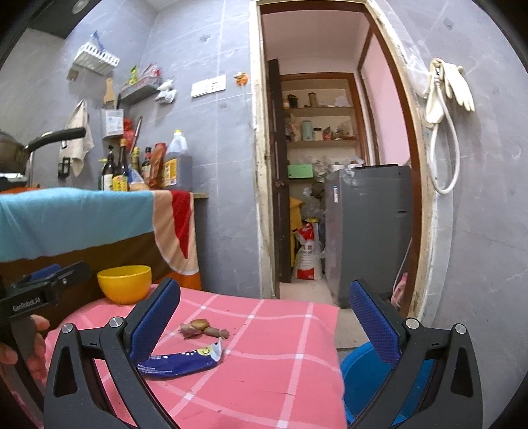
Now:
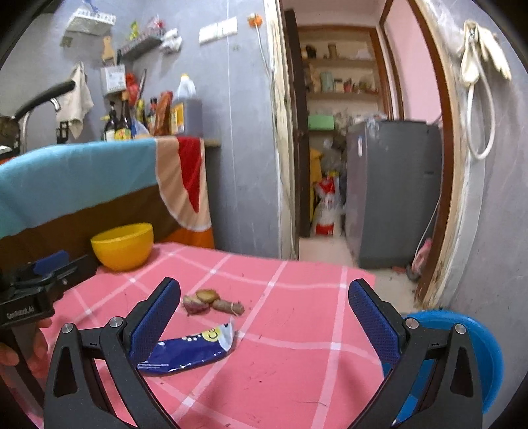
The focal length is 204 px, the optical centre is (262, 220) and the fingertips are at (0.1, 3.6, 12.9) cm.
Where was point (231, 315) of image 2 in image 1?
[219, 337]
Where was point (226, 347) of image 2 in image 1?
[216, 359]
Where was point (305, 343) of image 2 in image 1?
[276, 355]
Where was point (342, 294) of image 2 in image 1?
[306, 321]
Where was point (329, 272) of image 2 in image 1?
[298, 306]
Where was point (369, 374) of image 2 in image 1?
[327, 375]
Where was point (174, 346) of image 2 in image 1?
[176, 358]
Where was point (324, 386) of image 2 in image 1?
[290, 382]
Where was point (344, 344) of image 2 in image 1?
[306, 354]
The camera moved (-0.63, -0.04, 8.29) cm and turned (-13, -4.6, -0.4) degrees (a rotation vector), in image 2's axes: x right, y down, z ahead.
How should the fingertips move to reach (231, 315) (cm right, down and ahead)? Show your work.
In image 1: (219, 337)
Lens distortion: too large to triangulate
Depth by eye ≈ 23.7 cm
Right of the camera ≈ -3.9 cm
Down from the camera ≈ 12.1 cm
Offset = (right, down, depth) - fingertips = (-3.9, 12.1, 23.7) - (0.1, 3.6, 12.9) = (-4.0, 8.5, 10.8) cm
Is that point where the fingertips would close? no
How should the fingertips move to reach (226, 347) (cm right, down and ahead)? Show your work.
In image 1: (216, 359)
Lens distortion: too large to triangulate
Depth by eye ≈ 17.4 cm
Right of the camera ≈ -3.6 cm
Down from the camera ≈ 12.9 cm
Offset = (right, down, depth) - fingertips = (-3.6, 12.9, 17.4) - (0.1, 3.6, 12.9) = (-3.7, 9.3, 4.5) cm
Is that point where the fingertips would close? no
